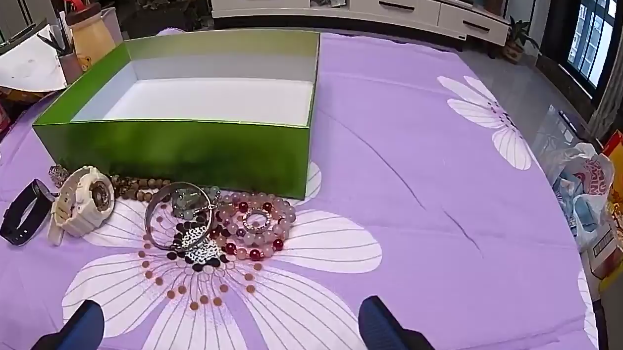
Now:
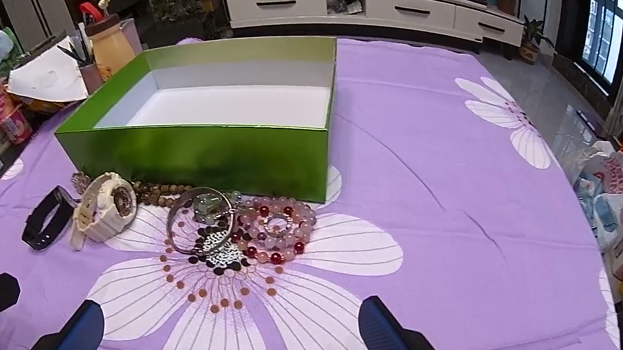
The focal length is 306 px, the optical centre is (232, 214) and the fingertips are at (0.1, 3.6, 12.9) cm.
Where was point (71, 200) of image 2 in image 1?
[49, 194]
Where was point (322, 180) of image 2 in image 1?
[302, 176]
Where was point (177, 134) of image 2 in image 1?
[156, 128]
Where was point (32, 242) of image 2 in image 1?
[10, 237]
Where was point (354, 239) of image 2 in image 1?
[334, 237]
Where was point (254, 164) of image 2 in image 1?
[234, 159]
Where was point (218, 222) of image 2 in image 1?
[197, 217]
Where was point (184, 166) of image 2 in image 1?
[163, 160]
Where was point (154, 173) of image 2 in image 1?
[133, 167]
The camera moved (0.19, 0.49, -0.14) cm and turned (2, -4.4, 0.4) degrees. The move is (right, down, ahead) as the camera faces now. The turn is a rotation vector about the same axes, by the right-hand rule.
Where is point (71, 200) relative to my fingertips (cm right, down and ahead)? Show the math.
In image 1: (49, 194)
Lens distortion: too large to triangulate
Depth ≈ 29.4 cm
Right of the camera ≈ -17.2 cm
Down from the camera ≈ -1.4 cm
Offset = (right, down, depth) − fingertips = (-17.2, -1.4, 29.4) − (0.1, 3.6, 12.9) = (-17.3, -5.0, 16.5) cm
Between the fingers? no
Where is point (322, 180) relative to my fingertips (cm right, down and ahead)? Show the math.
In image 1: (302, 176)
Lens distortion: small
With the camera's turn undone = (302, 176) rotated by (-2, 4.4, -0.4) degrees = (327, 186)
Parallax in y = 186 − 180 = 6 px, too small to triangulate
Depth ≈ 22.6 cm
Right of the camera ≈ 6.8 cm
Down from the camera ≈ -2.6 cm
Offset = (right, down, depth) − fingertips = (6.8, -2.6, 22.6) − (0.1, 3.6, 12.9) = (6.7, -6.2, 9.7) cm
Between the fingers? no
